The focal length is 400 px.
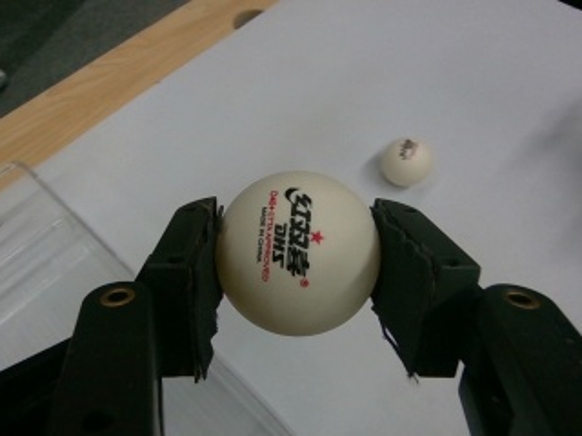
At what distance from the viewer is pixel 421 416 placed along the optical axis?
266 millimetres

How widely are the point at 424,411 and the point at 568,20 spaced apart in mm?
453

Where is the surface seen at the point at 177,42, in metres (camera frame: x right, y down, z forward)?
(-0.129, -0.199, 0.434)

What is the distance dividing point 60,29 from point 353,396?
150.7 centimetres

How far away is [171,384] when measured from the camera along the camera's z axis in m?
0.257

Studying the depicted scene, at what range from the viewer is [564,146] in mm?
381

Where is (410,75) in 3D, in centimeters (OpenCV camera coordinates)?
(12.0, -14.5, 40.9)

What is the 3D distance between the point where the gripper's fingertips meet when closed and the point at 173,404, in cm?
19.7

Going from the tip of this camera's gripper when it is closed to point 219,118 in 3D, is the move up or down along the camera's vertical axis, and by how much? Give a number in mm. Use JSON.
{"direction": "up", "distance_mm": 100}

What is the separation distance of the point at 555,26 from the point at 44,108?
0.556 metres

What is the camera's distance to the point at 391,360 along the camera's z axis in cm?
28.0

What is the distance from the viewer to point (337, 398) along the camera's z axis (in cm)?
26.5

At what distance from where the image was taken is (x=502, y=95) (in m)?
0.405

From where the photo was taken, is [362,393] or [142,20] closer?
[362,393]

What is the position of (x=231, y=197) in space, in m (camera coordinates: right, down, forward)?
(-0.050, -0.018, 0.328)

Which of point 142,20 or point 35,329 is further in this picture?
point 142,20

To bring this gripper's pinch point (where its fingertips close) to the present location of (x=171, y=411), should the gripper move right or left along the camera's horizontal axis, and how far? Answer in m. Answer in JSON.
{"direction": "left", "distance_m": 0.078}

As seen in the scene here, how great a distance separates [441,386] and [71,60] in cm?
138.2

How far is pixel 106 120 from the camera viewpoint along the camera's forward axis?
1.157 ft

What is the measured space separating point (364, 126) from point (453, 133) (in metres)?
0.083

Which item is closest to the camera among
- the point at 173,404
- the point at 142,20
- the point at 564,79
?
the point at 173,404

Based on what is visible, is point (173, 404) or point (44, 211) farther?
point (44, 211)

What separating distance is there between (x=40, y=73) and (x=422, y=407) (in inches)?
54.62

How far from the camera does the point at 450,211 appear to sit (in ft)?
1.115

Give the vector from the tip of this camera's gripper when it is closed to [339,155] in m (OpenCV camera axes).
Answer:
(0.041, -0.063, 0.244)

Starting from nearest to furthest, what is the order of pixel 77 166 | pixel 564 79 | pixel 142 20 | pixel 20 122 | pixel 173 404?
1. pixel 173 404
2. pixel 77 166
3. pixel 20 122
4. pixel 564 79
5. pixel 142 20

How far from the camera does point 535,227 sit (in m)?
0.339
